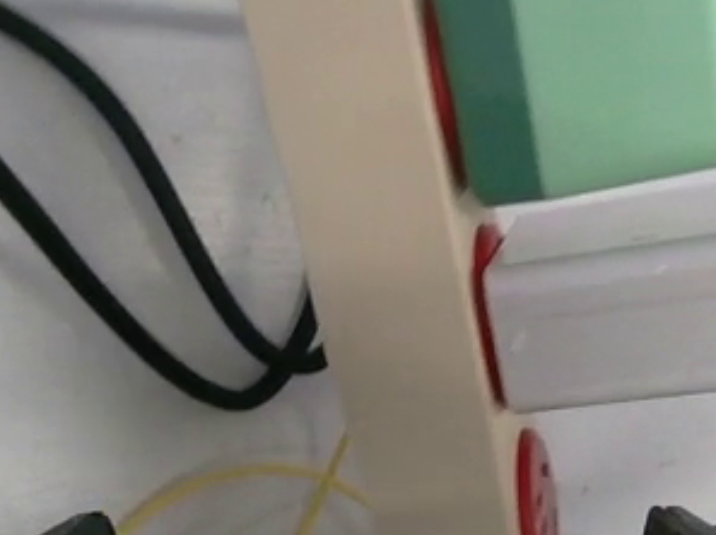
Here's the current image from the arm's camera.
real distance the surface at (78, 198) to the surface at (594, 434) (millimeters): 213
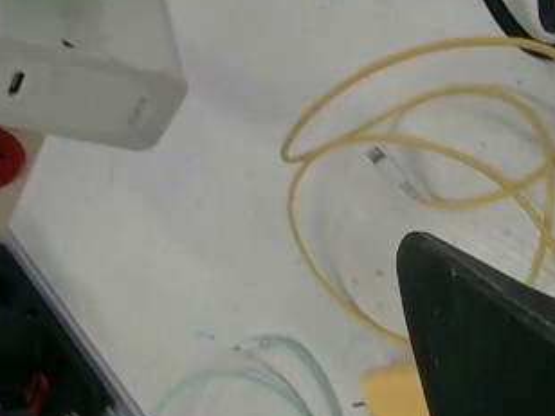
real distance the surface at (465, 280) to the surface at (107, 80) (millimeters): 96
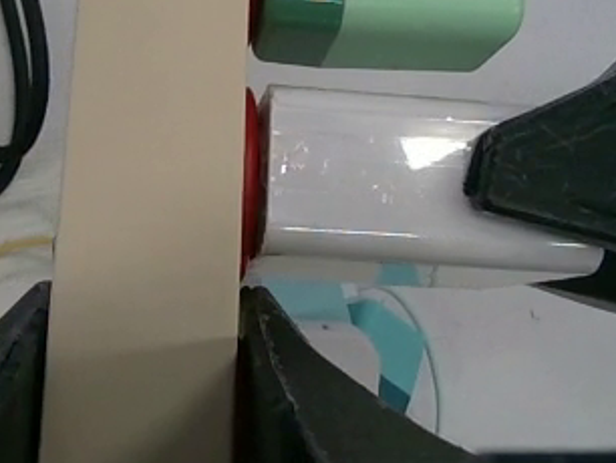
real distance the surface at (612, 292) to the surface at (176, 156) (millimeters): 119
